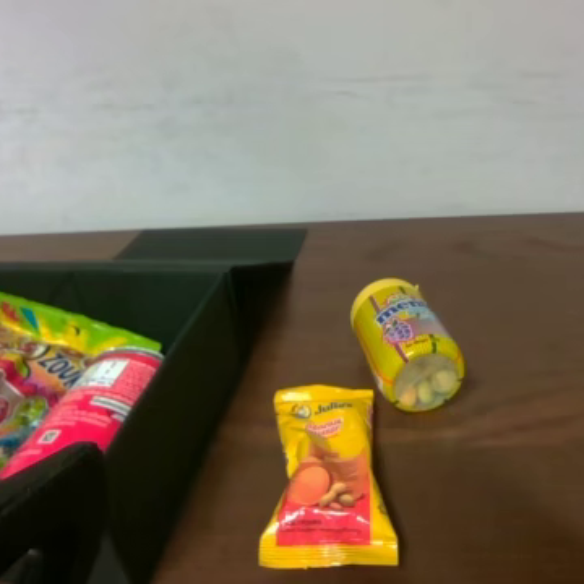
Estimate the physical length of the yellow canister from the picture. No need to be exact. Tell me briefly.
It measures roughly 9 centimetres.
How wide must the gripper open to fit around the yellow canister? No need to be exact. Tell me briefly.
Approximately 5 centimetres.
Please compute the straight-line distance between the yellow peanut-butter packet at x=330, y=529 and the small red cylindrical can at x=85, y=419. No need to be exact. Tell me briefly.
Approximately 13 centimetres.
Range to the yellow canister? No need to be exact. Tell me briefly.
I'd say 31 centimetres.
